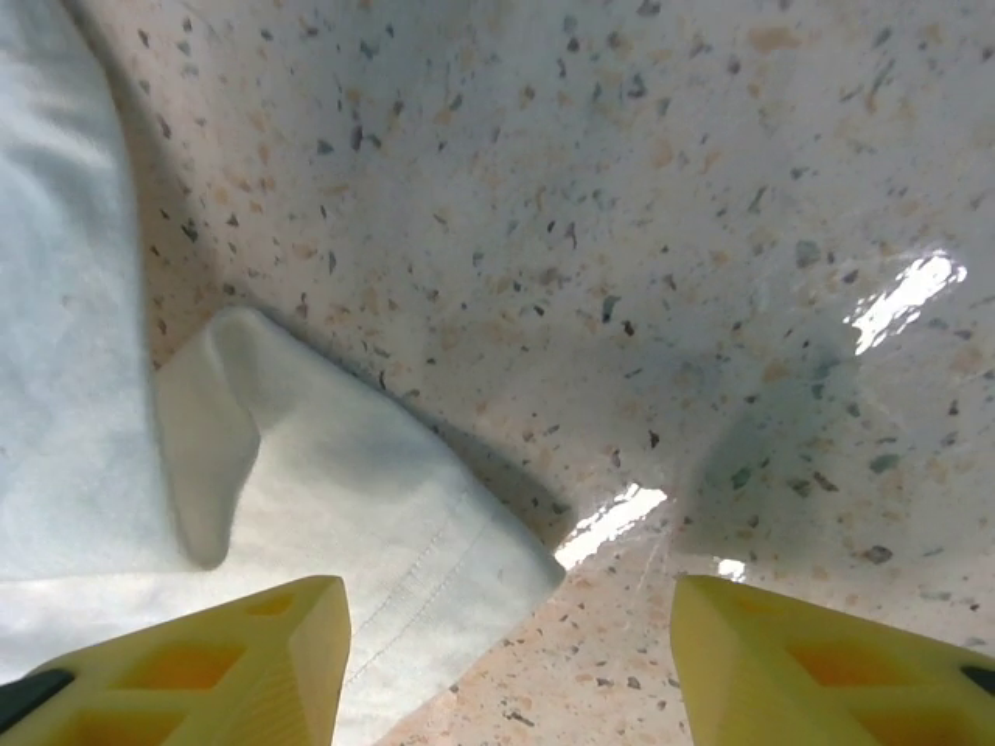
To line the gripper up with the white cloth at pixel <302, 474>, it should move 3.9 cm left and 0.6 cm up.
For the fingertips to be even with the white cloth at pixel <302, 474>, the arm must advance 2.6 cm.
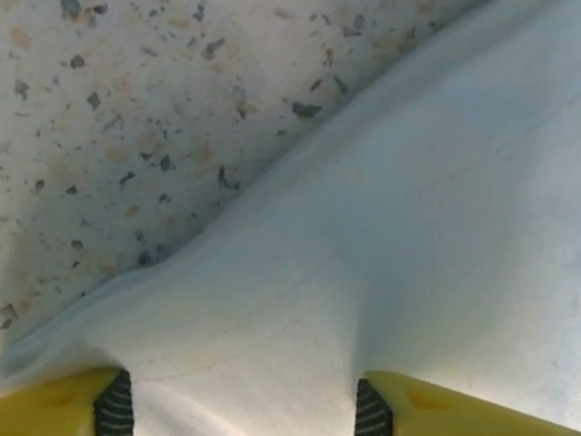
To line the gripper up with the thin white cloth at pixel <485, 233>, it should move 4.2 cm right and 2.1 cm up.
For the fingertips to be even with the thin white cloth, the arm must advance 1.8 cm.
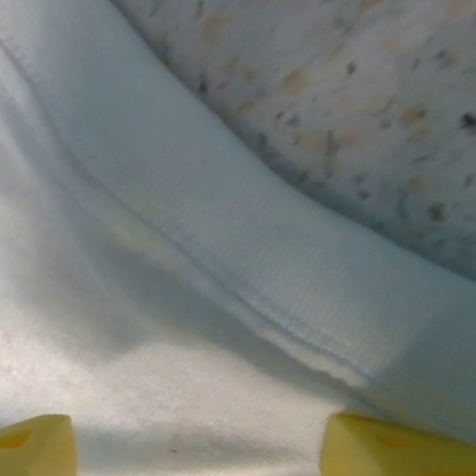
To line the gripper up with the white cloth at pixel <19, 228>, it should move 3.7 cm left and 2.8 cm up.
For the fingertips to be even with the white cloth, the arm must advance 2.9 cm.
